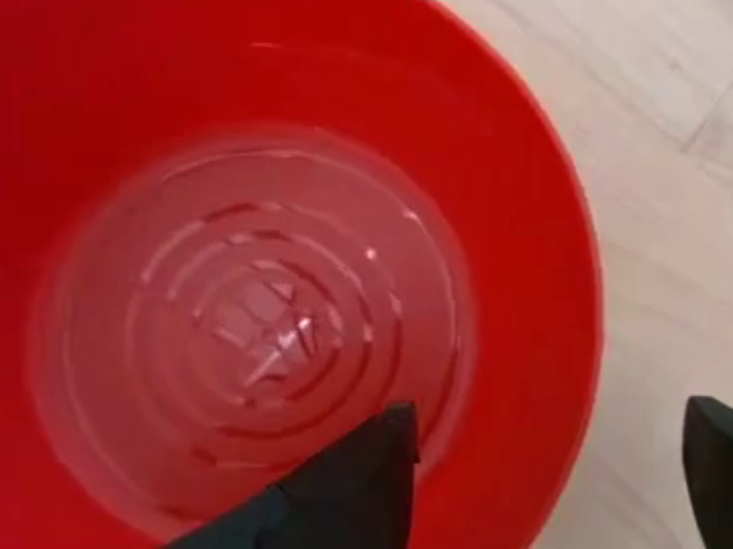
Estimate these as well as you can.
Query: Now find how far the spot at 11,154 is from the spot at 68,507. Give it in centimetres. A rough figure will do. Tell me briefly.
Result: Between the spot at 68,507 and the spot at 11,154, the distance is 7 centimetres.
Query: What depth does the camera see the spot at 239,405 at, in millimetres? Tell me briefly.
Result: The estimated depth of the spot at 239,405 from the camera is 145 millimetres.
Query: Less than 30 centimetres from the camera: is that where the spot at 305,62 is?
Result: yes
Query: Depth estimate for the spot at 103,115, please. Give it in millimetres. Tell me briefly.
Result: Measured from the camera, the spot at 103,115 is 147 millimetres away.
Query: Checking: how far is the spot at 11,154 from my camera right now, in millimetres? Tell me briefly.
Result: The spot at 11,154 is at a depth of 144 millimetres.
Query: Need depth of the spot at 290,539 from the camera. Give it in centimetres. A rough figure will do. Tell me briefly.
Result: From the viewpoint of this photo, the spot at 290,539 is 6 centimetres away.
